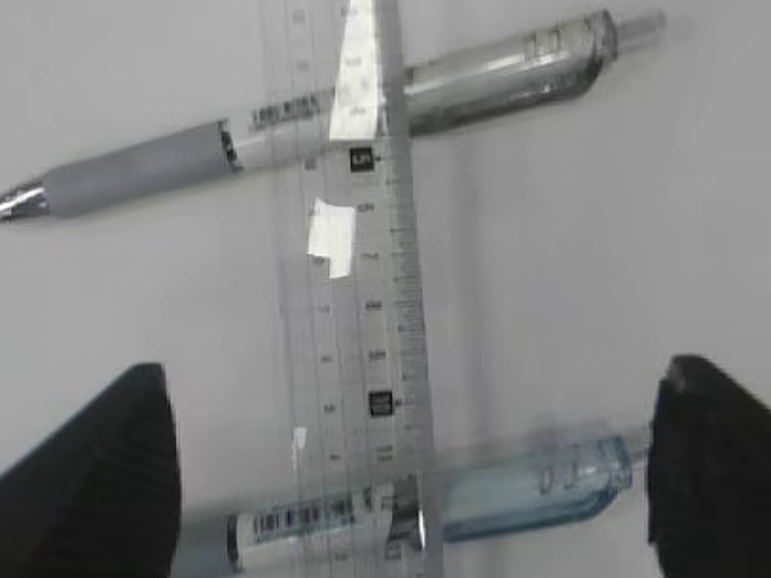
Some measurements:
**Question:** Is the gripper pointing at the grey grip near (192, 156) tightly enough, meaning within 0.03 meters? Write 1 for yes and 0 for no.
**Answer:** 0

**Question:** Along the line the hand is pointing, how far ahead of the fingertips does the grey grip near (192, 156) lie in metres? Digits only.
**Answer:** 0.082

